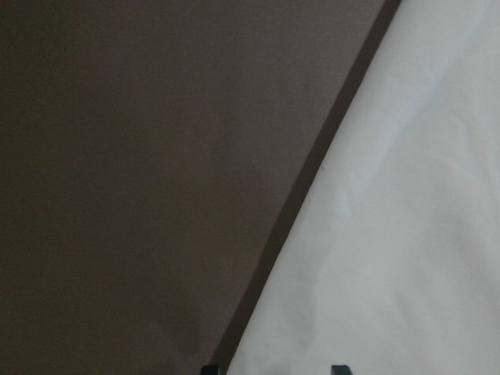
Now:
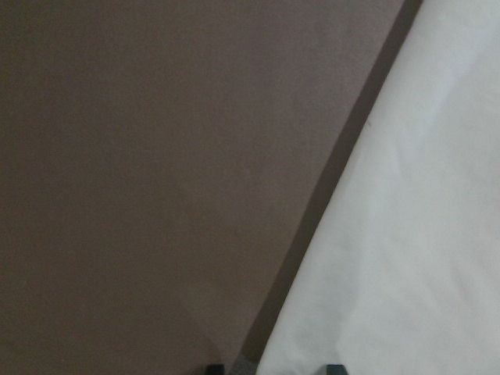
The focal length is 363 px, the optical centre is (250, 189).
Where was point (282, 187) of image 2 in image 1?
[245, 223]
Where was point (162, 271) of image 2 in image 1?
[133, 301]
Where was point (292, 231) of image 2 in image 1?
[254, 263]
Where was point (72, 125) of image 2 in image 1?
[52, 169]
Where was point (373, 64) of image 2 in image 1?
[327, 113]
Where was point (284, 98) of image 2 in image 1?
[248, 143]
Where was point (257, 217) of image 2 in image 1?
[221, 251]
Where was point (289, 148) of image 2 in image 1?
[251, 189]
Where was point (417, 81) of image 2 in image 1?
[367, 129]
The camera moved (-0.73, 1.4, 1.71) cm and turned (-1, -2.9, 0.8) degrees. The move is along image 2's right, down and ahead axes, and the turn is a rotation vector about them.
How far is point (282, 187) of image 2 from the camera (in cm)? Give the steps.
In image 1: (245, 223)
Lens distortion: small
With the camera's turn undone = (245, 223) rotated by (1, 2.9, -0.8) degrees = (264, 217)
Parallax in y = 217 - 187 = 30 px
Pixels from centre = 217 - 189 = 28 px
Depth = (focal length * move down - pixels from centre * move ahead) / parallax = (363 * 1.4 - 28 * 1.71) / 30 = (508.2 - 47.88) / 30 = 460.32 / 30 = 15.3 cm
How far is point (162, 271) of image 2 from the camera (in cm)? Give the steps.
In image 1: (133, 301)
Lens distortion: small
With the camera's turn undone = (133, 301) rotated by (1, 2.9, -0.8) degrees = (155, 294)
Parallax in y = 294 - 271 = 23 px
Pixels from centre = 294 - 189 = 105 px
Depth = (focal length * move down - pixels from centre * move ahead) / parallax = (363 * 1.4 - 105 * 1.71) / 23 = (508.2 - 179.55) / 23 = 328.65 / 23 = 14.3 cm
